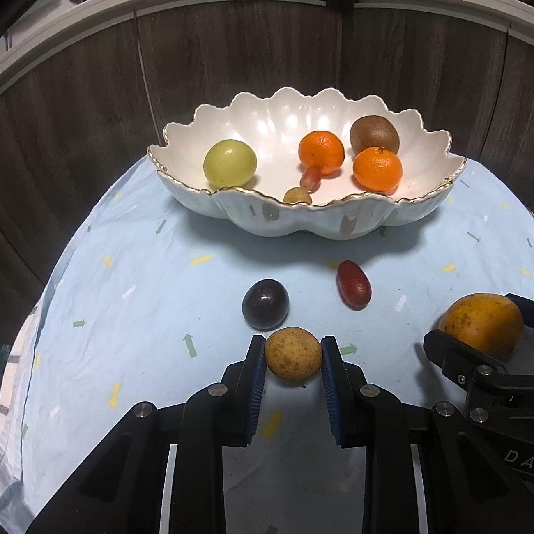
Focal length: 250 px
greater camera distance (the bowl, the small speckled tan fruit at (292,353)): The bowl.
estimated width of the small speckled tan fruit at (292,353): 1 inch.
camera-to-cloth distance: 6 inches.
